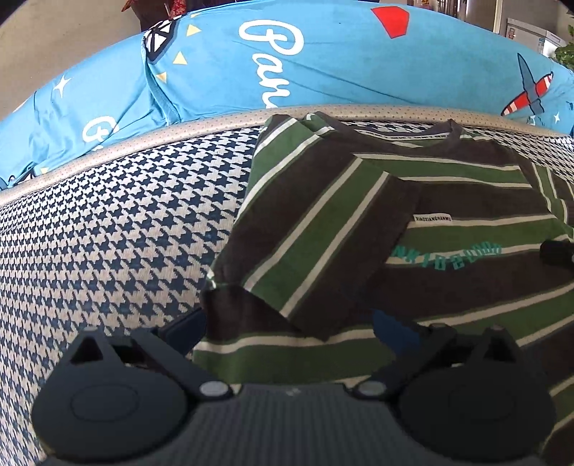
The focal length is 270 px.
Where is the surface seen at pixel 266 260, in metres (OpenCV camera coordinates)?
(-0.019, 0.009, 0.189)

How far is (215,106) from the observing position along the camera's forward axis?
323 millimetres

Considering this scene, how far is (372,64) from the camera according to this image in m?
0.294

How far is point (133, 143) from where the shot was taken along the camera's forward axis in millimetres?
318

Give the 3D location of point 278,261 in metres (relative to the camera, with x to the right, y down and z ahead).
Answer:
(-0.010, 0.010, 0.193)

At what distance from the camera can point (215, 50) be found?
0.273 m

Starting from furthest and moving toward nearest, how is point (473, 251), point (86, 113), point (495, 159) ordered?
point (86, 113)
point (495, 159)
point (473, 251)

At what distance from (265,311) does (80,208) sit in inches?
11.44

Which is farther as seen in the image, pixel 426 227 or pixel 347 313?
pixel 426 227

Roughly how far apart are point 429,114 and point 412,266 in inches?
10.25

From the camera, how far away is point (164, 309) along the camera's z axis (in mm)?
187

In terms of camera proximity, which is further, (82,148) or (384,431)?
(82,148)

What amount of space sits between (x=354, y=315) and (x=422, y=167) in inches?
6.79

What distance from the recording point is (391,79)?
1.002ft

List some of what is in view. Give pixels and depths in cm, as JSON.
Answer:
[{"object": "houndstooth bed cover", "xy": [107, 233], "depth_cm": 23.5}, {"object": "striped T-shirt", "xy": [412, 222], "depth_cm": 20.9}]

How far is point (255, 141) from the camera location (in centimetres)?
29.6

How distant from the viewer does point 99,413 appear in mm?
42

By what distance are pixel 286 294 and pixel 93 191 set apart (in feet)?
1.002
